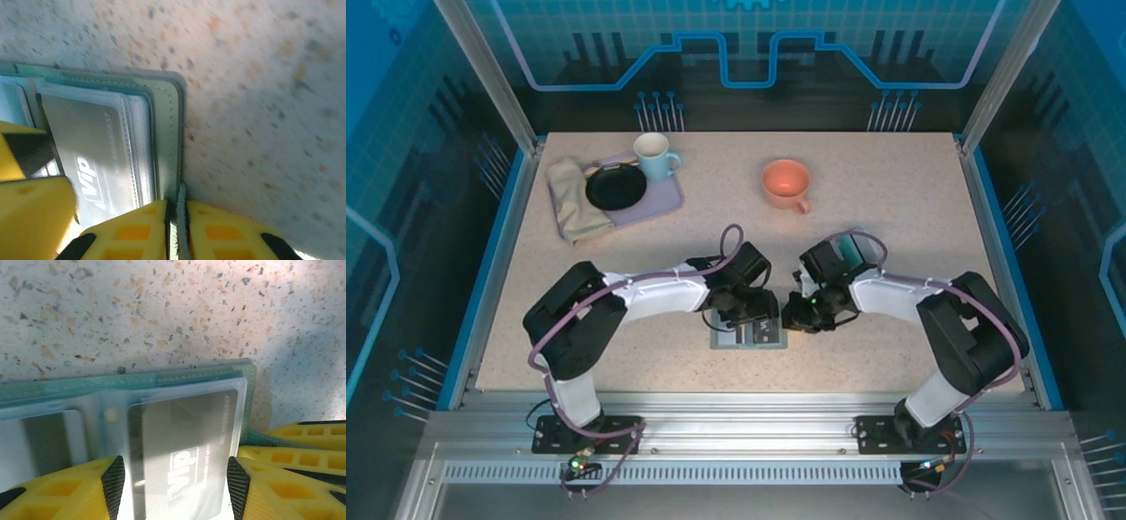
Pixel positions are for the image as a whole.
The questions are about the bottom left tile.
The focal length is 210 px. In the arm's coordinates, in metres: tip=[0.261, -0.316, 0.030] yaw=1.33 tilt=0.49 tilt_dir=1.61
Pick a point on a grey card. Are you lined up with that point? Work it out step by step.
Grey card: at (184, 434)
Where the gripper would land: (168, 457)
Error right in the image ≈ 0.008 m
Error up in the image ≈ 0.010 m
Image right, in the arm's axes = (cos(yaw), sin(yaw)) = (cos(1.33), sin(1.33)) = (0.238, 0.971)
Image up, in the arm's axes = (-sin(yaw), cos(yaw)) = (-0.971, 0.238)
Move = error right × image right + error up × image up = 0.008 × (0.238, 0.971) + 0.010 × (-0.971, 0.238) = (-0.008, 0.010) m
Goal = tip + move = (0.261, -0.316) + (-0.008, 0.010) = (0.253, -0.306) m
Distance to move = √((-0.008)² + 0.010²) = 0.013 m
Lined up (within 0.02 m)? 0.013 < 0.02, so yes
